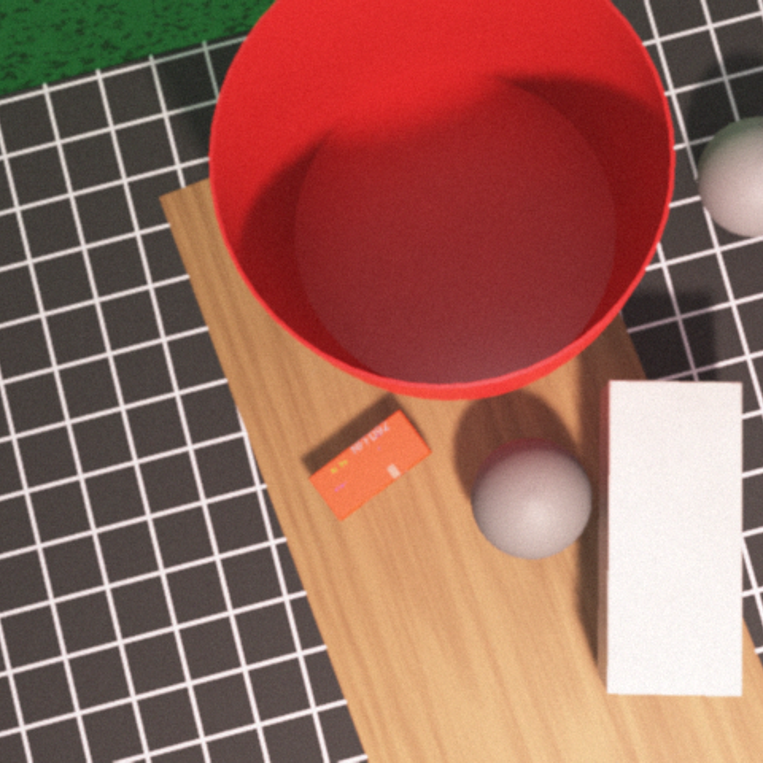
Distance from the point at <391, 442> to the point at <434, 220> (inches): 5.2 in
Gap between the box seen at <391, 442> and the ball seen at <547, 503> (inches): 1.2 in
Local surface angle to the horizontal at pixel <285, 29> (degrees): 90 degrees
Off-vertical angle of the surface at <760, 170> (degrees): 79 degrees
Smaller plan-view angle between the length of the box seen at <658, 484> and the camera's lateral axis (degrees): 89 degrees
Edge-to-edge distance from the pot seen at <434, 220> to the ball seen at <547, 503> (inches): 1.1 in
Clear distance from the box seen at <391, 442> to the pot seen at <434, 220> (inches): 0.5 in
